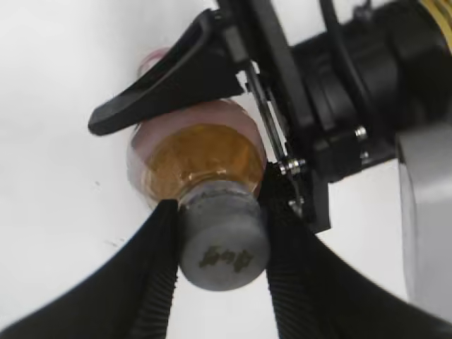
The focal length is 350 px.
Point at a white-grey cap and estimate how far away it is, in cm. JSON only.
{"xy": [224, 246], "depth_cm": 10.4}
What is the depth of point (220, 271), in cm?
10.7
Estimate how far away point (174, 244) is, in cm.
10.8
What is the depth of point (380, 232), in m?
0.440
